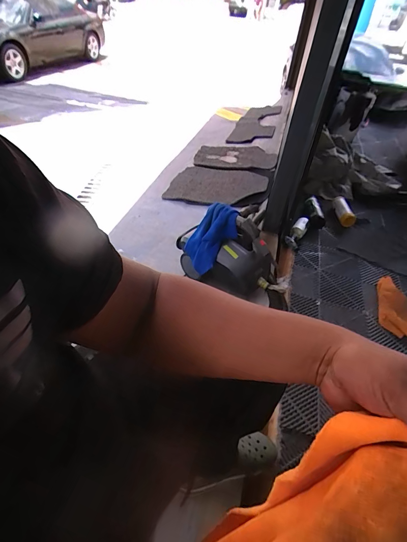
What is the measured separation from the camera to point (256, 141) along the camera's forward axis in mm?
2399

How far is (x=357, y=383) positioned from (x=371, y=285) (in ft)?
4.62

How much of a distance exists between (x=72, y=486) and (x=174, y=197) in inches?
69.20

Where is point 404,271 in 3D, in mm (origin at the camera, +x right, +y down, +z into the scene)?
(1017, 1, 1596)

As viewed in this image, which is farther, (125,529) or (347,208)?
(347,208)

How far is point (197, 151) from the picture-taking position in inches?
99.73

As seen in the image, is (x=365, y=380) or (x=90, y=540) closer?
(x=365, y=380)

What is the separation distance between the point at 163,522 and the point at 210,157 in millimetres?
2185

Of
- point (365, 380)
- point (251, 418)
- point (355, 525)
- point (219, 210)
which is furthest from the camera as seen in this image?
point (219, 210)

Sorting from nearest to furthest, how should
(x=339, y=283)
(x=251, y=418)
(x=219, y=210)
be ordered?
(x=251, y=418) → (x=219, y=210) → (x=339, y=283)

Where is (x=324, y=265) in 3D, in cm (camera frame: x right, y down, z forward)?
(60.2, -2.7, 157.5)

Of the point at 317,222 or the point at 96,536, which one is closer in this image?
the point at 96,536

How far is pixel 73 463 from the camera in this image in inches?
14.59

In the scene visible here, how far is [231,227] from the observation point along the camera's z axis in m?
1.26

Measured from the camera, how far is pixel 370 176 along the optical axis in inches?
82.73

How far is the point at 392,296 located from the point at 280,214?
24.76 inches

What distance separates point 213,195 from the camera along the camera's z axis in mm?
2083

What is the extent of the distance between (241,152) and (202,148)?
0.32 metres

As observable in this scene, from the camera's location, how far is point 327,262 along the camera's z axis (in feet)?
5.23

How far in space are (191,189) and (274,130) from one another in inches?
42.88

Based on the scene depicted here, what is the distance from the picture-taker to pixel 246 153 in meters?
2.39

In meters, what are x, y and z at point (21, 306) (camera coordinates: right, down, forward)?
(-0.121, 0.023, 0.209)

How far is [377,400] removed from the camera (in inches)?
9.83
